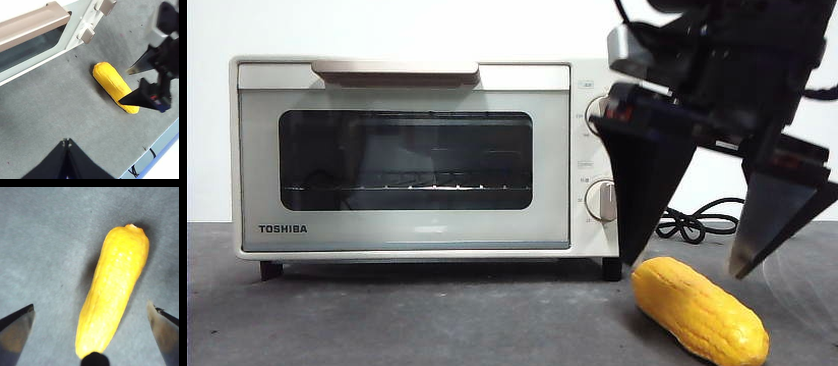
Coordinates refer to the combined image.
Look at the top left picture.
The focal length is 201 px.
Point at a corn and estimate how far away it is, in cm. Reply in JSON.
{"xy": [114, 86], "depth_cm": 42.2}
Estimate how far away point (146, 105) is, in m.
0.370
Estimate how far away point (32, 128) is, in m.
0.368
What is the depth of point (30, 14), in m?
0.211
